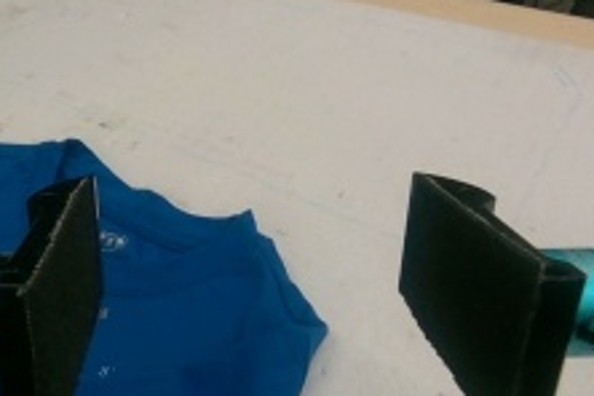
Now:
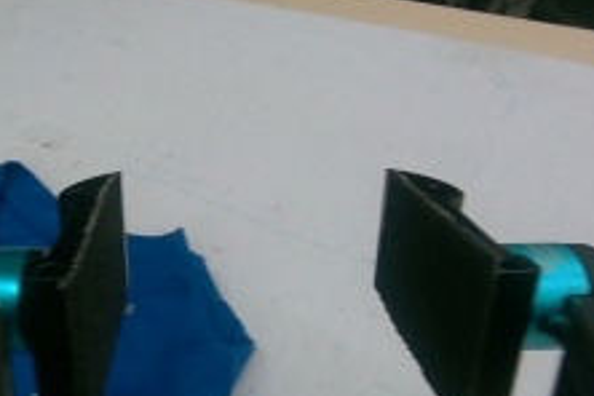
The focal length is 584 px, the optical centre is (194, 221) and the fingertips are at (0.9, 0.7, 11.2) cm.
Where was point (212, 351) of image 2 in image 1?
[290, 331]
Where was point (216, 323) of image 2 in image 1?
[286, 306]
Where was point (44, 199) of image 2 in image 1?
[104, 177]
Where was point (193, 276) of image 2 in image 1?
[264, 258]
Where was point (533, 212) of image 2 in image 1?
out of view
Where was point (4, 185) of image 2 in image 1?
[63, 162]
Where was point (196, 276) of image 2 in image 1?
[266, 258]
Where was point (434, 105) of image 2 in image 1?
[496, 99]
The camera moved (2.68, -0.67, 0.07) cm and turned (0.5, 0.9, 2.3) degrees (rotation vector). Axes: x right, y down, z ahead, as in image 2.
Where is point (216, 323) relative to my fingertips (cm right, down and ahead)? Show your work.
In image 1: (286, 306)
Lens distortion: small
Corrected for the turn = (286, 306) rotated by (-0.5, -0.9, -2.3) degrees = (280, 307)
Parallax in x = 280 - 216 = 64 px
Pixels from centre = 280 - 194 = 86 px
Depth = (focal length × move right - pixels from centre × move ahead) / parallax = (584 × 2.68 - 86 × 0.07) / 64 = (1565.12 - 6.02) / 64 = 1559.1 / 64 = 24.4 cm
Right of the camera = (x - centre x) × depth / focal length = (216 - 194) × 24.4 / 584 = 0.9 cm
Down from the camera = (y - centre y) × depth / focal length = (323 - 221) × 24.4 / 584 = 4.3 cm
Offset = (right, down, depth) - fingertips = (0.9, 4.3, 24.4) - (0.9, 0.7, 11.2) = (0.0, 3.6, 13.2) cm
Would closing now pinch that exact spot? no
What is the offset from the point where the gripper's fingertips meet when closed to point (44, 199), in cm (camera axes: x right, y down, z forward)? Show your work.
In image 1: (104, 177)
Lens distortion: small
Corrected for the turn = (104, 177) rotated by (-0.5, -0.9, -2.3) degrees = (93, 186)
Parallax in x = 93 - 44 = 49 px
Pixels from centre = 93 - 194 = -101 px
Depth = (focal length × move right - pixels from centre × move ahead) / parallax = (584 × 2.68 - (-101) × 0.07) / 49 = (1565.12 - (-7.07)) / 49 = 1572.19 / 49 = 32.1 cm
Right of the camera = (x - centre x) × depth / focal length = (44 - 194) × 32.1 / 584 = -8.2 cm
Down from the camera = (y - centre y) × depth / focal length = (199 - 221) × 32.1 / 584 = -1.2 cm
Offset = (right, down, depth) - fingertips = (-8.2, -1.2, 32.1) - (0.9, 0.7, 11.2) = (-9.1, -1.9, 20.9) cm
Would closing now pinch that exact spot? no
